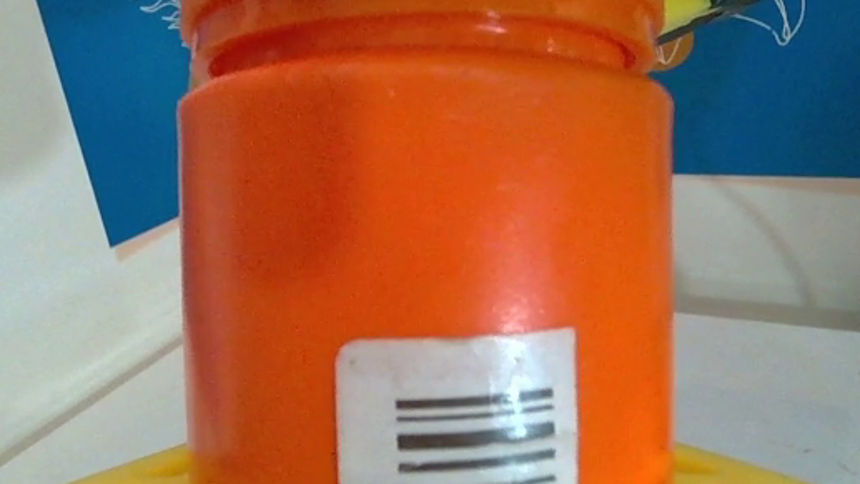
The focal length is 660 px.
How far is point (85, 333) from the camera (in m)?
0.628
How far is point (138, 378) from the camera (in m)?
0.647
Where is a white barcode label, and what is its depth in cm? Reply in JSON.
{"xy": [456, 426], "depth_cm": 5.2}
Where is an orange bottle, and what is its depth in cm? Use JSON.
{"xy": [426, 168], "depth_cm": 5.3}
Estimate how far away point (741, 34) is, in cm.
58.6
